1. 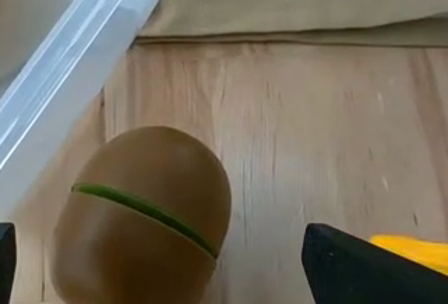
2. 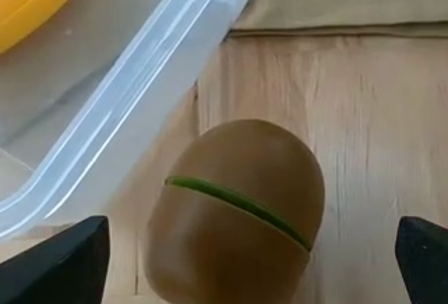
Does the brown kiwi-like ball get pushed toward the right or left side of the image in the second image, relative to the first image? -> right
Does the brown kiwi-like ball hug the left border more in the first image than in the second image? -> yes
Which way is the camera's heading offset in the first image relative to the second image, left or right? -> right
